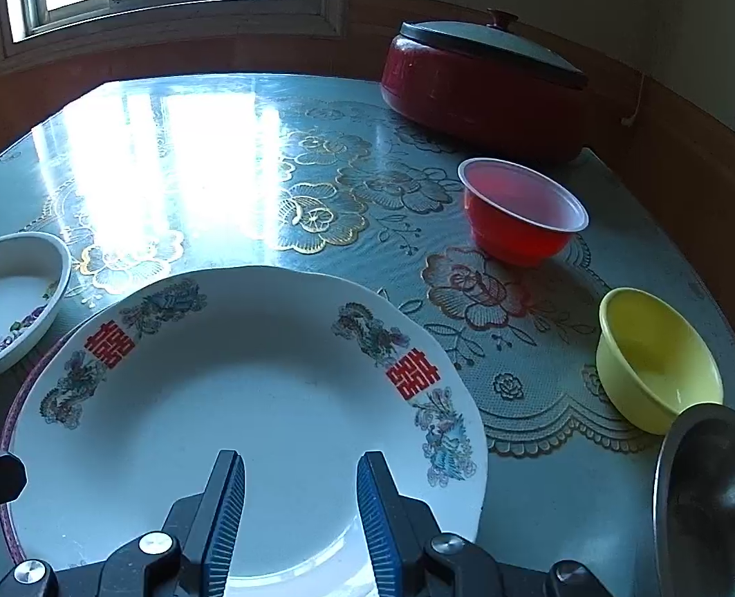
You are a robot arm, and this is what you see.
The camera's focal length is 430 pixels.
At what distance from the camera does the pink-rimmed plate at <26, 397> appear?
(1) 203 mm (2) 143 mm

2

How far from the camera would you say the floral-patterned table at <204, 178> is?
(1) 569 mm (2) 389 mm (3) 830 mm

2

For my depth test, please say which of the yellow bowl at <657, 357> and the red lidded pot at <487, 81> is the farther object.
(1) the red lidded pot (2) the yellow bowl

1

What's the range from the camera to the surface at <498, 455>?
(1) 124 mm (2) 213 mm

2

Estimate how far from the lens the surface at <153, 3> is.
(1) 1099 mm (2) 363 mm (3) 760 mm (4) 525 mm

1

